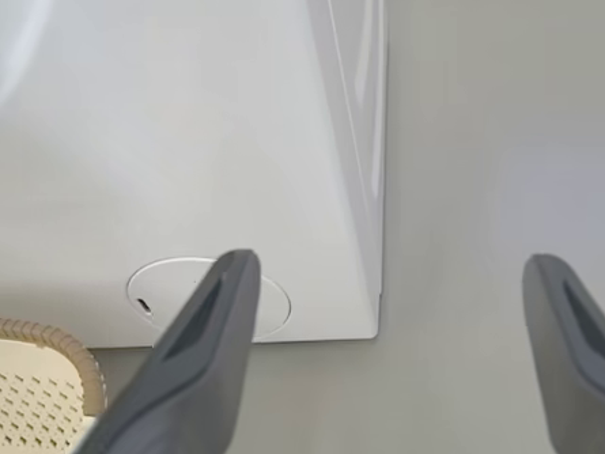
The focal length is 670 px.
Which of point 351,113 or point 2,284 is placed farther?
point 2,284

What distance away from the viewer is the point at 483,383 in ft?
1.54

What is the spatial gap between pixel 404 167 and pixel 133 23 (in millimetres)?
356

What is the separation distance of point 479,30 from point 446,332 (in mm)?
359

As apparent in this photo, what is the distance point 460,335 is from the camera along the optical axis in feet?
1.62

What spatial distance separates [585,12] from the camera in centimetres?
67.9

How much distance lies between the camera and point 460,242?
540 millimetres

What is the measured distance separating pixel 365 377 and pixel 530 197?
0.21 metres

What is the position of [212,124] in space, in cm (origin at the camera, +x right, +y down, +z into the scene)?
(-4.4, -5.0, 32.8)

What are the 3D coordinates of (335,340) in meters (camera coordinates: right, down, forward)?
(0.024, 0.084, 0.507)

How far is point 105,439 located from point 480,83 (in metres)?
0.62

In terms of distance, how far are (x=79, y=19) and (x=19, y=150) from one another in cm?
9.9

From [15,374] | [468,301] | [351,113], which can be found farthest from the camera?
[468,301]

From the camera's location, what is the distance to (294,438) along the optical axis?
1.568 ft

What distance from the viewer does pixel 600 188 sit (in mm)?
544

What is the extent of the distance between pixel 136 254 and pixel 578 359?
14.70 inches

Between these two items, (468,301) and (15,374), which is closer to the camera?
(15,374)

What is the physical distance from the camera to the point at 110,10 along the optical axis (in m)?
0.28

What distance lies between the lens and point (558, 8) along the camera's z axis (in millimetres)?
688

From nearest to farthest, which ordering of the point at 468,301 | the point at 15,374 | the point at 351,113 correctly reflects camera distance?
the point at 351,113 < the point at 15,374 < the point at 468,301

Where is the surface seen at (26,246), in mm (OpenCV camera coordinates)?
(-169, 11, 426)

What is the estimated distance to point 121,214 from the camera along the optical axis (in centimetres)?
39.3
